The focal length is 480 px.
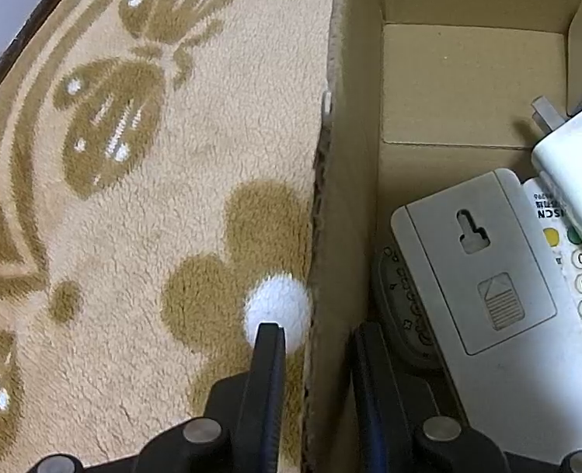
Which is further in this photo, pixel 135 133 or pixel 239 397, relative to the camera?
pixel 135 133

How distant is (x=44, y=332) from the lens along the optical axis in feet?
0.750

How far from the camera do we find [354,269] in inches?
5.08

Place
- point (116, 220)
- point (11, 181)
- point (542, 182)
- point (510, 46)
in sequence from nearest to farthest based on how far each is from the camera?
point (542, 182) → point (510, 46) → point (116, 220) → point (11, 181)

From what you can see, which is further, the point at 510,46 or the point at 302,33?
the point at 302,33

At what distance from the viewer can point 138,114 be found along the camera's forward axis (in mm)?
261

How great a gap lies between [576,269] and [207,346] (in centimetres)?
15.2

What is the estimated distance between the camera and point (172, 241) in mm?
226

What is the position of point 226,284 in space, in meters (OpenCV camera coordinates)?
(-0.028, 0.021, 0.210)

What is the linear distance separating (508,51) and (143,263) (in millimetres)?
205

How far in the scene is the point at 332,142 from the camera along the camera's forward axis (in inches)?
3.74

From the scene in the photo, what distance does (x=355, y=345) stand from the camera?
0.371 feet

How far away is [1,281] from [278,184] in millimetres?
187

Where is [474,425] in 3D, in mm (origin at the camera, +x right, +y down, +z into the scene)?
(56, 59, 132)

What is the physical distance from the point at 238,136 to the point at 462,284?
0.448 feet

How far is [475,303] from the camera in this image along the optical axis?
14.1 centimetres

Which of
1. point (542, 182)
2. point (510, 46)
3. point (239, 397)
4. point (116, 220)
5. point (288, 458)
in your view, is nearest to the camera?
point (239, 397)

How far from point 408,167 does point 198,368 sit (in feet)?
0.411

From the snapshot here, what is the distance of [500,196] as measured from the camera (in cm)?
14.8

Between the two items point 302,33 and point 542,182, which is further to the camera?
point 302,33

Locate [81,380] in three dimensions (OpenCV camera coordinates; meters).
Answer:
(-0.104, 0.071, 0.215)

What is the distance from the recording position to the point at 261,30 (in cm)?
25.2

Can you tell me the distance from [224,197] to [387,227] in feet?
0.260
